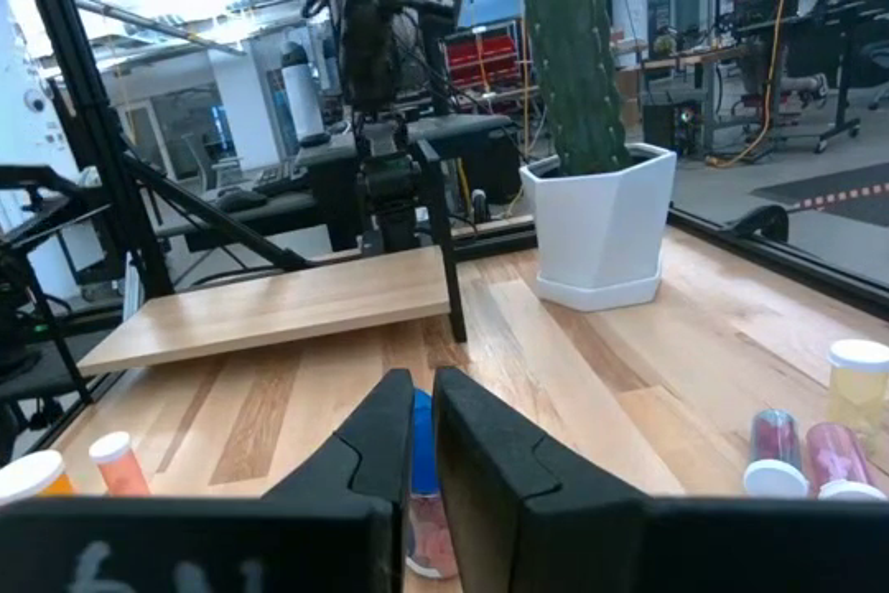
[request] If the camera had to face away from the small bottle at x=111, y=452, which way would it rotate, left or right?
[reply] right
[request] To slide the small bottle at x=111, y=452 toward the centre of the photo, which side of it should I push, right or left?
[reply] left
